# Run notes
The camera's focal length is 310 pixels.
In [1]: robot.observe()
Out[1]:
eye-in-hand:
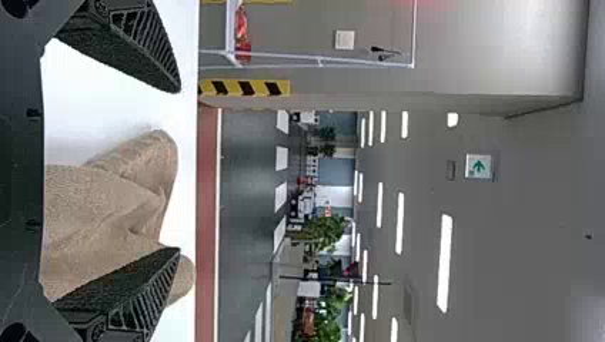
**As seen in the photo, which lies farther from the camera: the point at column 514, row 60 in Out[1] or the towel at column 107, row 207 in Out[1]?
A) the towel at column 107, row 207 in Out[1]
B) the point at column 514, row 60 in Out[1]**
B

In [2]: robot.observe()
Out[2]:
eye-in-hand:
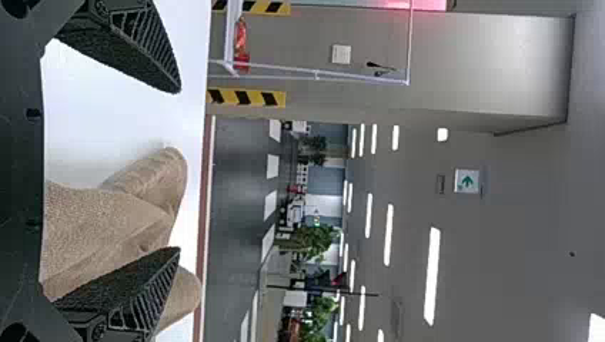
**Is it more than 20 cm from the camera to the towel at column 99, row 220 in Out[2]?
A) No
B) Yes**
B

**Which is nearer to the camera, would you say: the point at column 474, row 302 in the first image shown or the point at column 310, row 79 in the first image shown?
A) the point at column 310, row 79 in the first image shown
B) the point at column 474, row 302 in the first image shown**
A

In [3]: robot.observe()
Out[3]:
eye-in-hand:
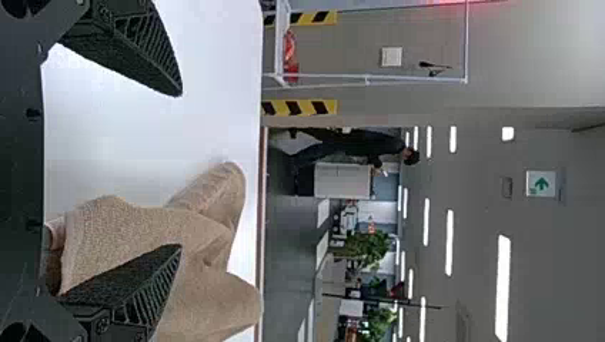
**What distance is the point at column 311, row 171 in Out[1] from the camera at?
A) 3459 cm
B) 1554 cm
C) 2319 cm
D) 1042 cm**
D

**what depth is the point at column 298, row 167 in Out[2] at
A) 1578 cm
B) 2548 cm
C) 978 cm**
C

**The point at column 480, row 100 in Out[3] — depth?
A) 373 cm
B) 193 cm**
B

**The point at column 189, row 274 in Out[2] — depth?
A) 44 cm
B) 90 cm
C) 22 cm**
A

